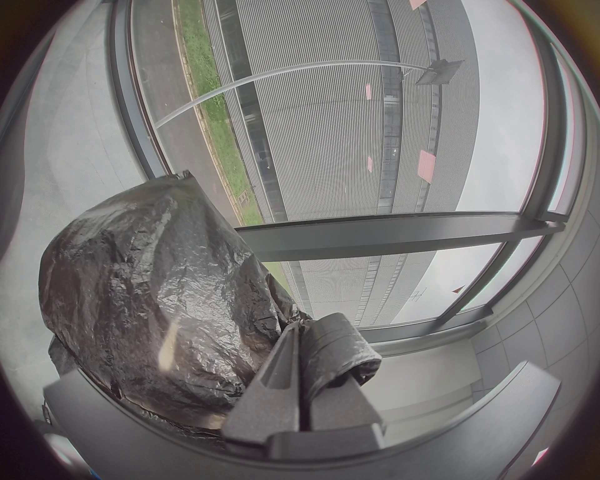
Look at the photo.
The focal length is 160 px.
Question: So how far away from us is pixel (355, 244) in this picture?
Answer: 0.552 m

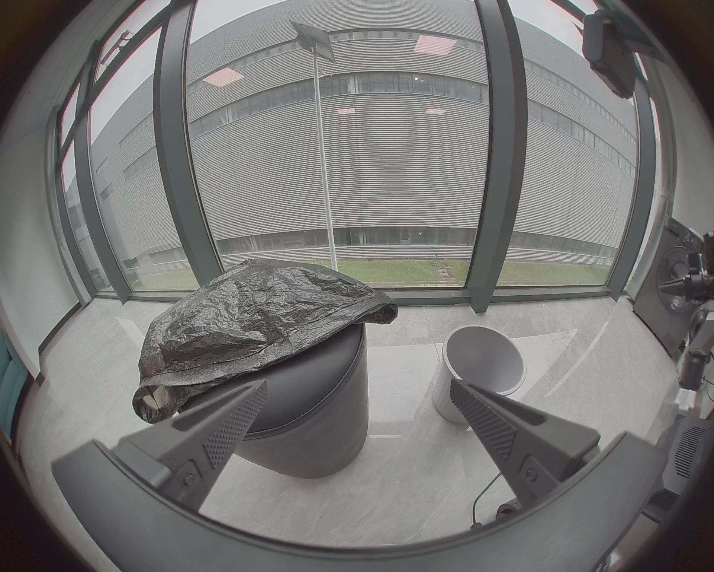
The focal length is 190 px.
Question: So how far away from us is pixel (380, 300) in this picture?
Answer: 0.250 m

